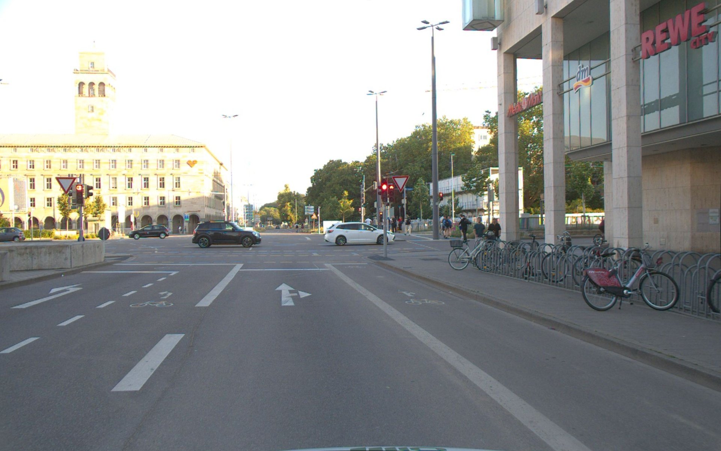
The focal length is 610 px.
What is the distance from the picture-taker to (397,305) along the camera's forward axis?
464 inches

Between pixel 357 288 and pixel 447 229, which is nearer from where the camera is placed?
pixel 357 288

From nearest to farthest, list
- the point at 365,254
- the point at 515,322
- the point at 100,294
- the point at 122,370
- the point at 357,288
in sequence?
the point at 122,370
the point at 515,322
the point at 100,294
the point at 357,288
the point at 365,254

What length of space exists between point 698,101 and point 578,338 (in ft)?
51.7

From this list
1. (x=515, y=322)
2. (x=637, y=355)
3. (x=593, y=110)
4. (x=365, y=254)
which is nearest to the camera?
(x=637, y=355)

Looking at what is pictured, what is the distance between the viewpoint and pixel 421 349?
24.8ft

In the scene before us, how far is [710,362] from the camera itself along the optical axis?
20.8 feet

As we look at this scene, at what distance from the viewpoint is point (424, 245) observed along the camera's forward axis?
38.6 metres

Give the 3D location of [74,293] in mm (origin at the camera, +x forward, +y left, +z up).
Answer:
(13822, 6663, -1557)

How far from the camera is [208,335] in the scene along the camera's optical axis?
8438 millimetres

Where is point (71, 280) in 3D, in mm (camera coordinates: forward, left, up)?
(17281, 8414, -1591)

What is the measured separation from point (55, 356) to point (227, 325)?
8.78 ft

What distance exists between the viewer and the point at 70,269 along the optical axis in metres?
19.7

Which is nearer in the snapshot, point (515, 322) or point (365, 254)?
point (515, 322)

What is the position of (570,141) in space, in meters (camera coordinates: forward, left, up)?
(29.52, -9.96, 3.70)

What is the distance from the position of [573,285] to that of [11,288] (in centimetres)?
1324

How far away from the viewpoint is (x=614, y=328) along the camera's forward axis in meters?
8.43

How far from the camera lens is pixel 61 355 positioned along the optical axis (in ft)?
23.4

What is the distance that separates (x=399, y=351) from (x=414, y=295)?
605cm

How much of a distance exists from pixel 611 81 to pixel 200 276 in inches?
568

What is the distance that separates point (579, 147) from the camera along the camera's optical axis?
28660 mm

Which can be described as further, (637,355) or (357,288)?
(357,288)

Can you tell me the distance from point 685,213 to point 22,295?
24.4 meters
